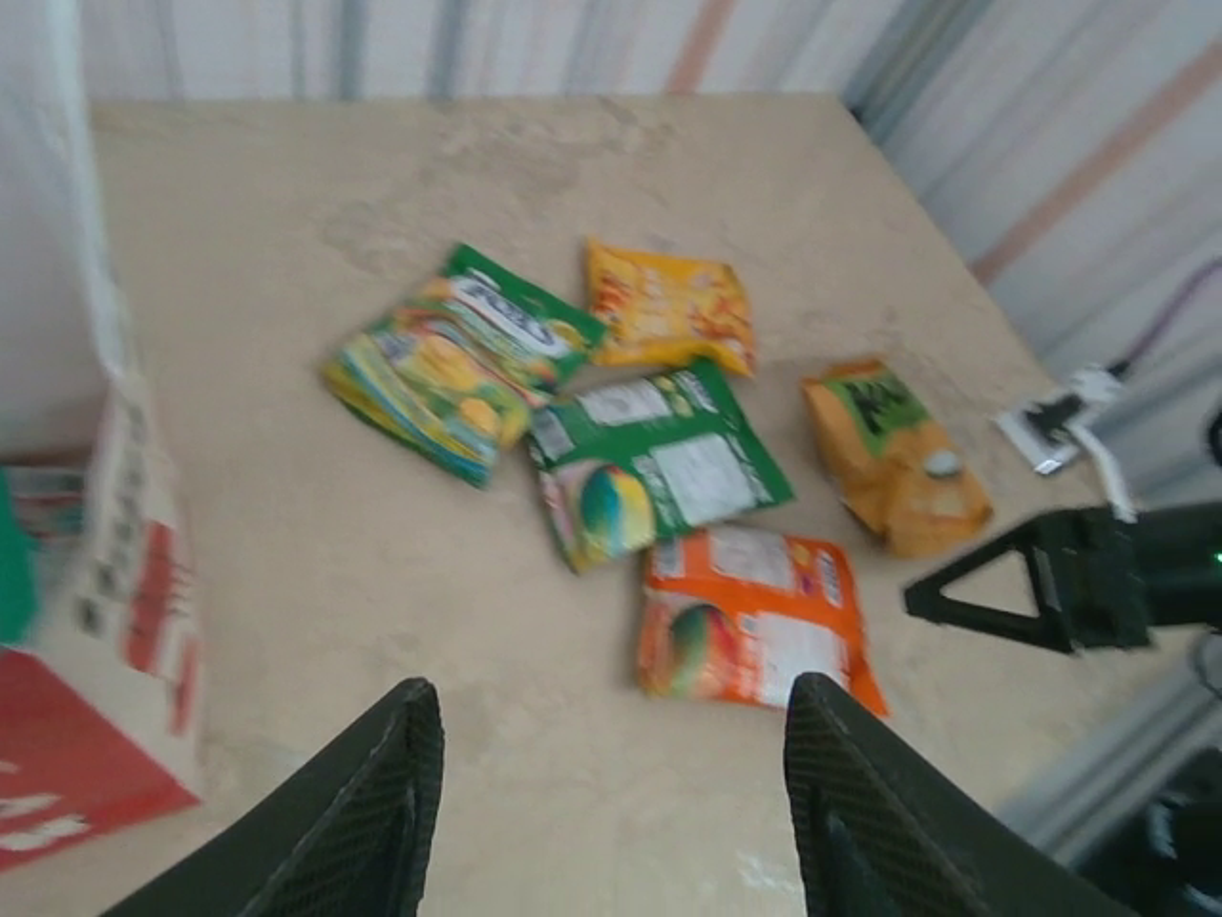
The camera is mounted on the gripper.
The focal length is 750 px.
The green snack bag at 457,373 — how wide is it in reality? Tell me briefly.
My estimate is 117mm.
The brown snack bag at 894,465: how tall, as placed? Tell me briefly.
I'd say 53mm.
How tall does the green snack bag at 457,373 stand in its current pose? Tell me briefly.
I'd say 34mm.
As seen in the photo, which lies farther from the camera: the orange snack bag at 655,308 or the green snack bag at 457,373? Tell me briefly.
The farther one is the orange snack bag.
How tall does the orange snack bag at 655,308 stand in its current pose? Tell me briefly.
It's 32mm tall.
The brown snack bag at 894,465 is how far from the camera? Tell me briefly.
Roughly 577mm from the viewpoint.
